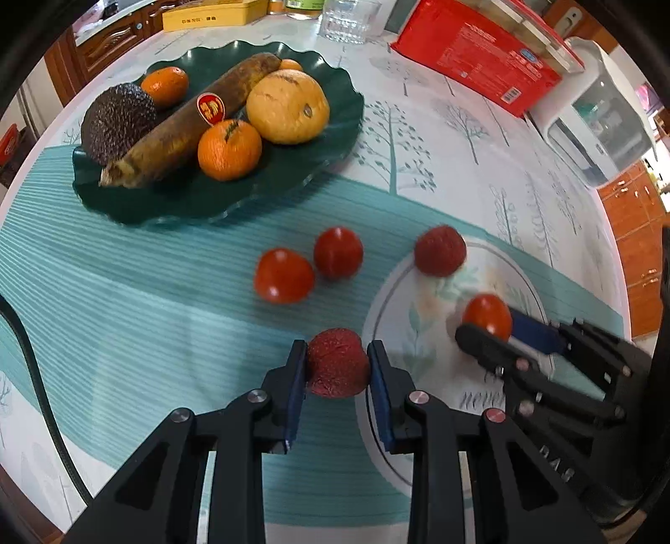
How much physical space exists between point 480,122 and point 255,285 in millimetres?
355

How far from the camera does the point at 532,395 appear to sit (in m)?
0.077

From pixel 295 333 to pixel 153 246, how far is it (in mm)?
101

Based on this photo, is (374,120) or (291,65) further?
(374,120)

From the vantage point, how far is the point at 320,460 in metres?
0.116

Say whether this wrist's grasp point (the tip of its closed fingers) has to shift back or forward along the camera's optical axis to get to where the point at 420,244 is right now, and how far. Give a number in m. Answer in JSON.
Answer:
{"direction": "forward", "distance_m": 0.020}

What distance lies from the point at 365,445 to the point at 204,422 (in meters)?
0.094

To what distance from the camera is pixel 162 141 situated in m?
0.101

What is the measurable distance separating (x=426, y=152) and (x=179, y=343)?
9.48 inches

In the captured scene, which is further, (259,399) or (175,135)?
(175,135)

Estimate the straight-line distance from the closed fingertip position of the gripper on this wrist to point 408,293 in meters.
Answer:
0.060

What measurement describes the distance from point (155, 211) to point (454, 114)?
331 mm

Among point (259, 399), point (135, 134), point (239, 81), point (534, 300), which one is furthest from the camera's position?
point (534, 300)

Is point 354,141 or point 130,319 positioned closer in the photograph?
point 130,319

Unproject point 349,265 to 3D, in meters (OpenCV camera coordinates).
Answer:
(0.008, -0.010, 0.132)

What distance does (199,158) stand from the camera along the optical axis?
0.121 m

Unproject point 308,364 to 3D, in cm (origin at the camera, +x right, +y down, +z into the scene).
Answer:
(-1.1, 3.4, 10.6)

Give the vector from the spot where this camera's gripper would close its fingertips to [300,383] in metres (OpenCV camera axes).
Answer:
(-0.012, 0.003, -0.038)

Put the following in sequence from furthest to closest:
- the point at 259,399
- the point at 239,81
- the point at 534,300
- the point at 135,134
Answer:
the point at 534,300 > the point at 239,81 > the point at 135,134 > the point at 259,399

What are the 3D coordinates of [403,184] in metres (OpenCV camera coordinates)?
(0.054, -0.076, 0.181)

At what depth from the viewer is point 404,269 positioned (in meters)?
0.160

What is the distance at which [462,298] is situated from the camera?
0.541 ft

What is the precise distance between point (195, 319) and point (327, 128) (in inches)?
6.07

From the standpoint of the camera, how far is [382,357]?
4.06 inches

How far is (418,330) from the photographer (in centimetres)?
15.0

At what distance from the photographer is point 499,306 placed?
13.3 cm

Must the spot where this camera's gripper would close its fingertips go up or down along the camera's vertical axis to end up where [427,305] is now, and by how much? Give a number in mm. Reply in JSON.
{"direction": "up", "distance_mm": 21}
